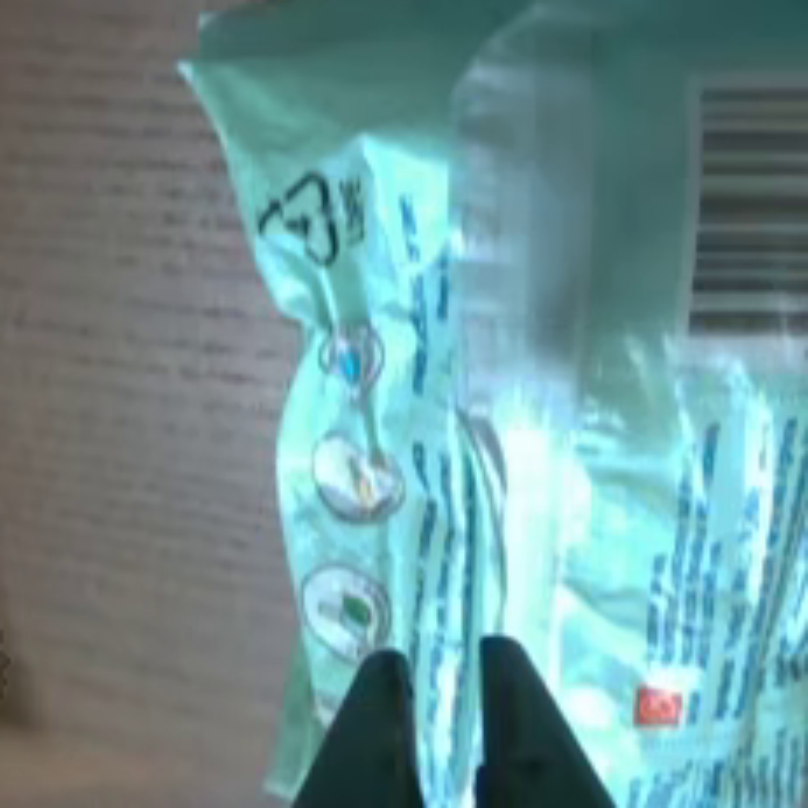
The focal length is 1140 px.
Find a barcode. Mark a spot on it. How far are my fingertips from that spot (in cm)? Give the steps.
Where the fingertips would meet: pixel (410, 744), depth ~ 9.5 cm
Barcode: pixel (767, 124), depth ~ 10.1 cm
Ahead = object depth - fingertip depth = 10.1 - 9.5 = 0.6 cm
Right of the fingertips ~ 3.2 cm
Down from the fingertips ~ -5.3 cm
Distance = sqrt(ahead**2 + right**2 + down**2) = sqrt(0.6**2 + 3.2**2 + (-5.3)**2) = 6.2 cm
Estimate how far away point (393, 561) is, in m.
0.13
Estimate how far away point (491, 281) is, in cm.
10.8
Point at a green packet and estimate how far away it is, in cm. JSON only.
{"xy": [599, 155], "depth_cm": 10.3}
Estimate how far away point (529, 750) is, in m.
0.07
